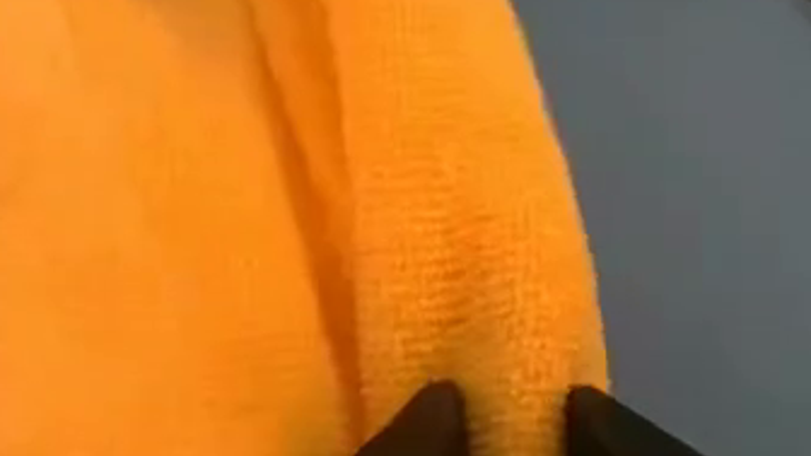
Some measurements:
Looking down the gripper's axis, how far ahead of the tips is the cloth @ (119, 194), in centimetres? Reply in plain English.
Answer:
The cloth @ (119, 194): 3.1 cm.
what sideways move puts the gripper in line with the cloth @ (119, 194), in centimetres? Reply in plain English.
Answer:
Roughly 6.3 cm left.
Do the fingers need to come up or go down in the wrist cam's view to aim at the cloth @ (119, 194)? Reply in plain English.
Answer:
Camera frame says up.
